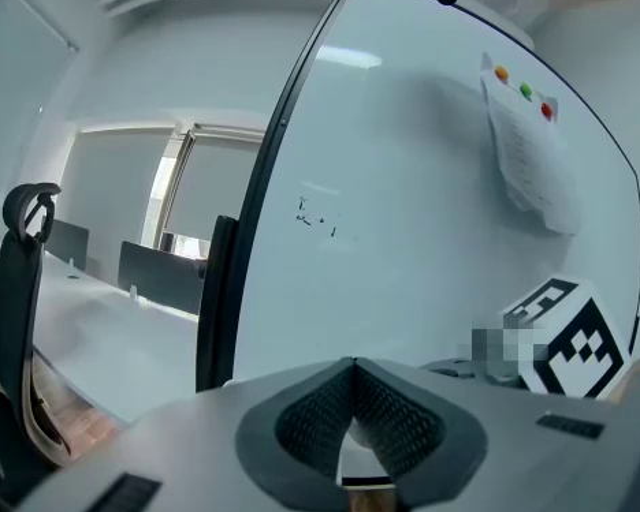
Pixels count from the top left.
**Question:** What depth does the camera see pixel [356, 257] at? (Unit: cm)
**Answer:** 20.1 cm

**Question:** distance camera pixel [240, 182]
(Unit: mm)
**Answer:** 1093 mm

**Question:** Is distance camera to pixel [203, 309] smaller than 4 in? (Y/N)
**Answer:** N

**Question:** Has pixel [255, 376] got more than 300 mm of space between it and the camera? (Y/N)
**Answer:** N

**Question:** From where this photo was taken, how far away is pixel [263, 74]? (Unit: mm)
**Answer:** 930 mm

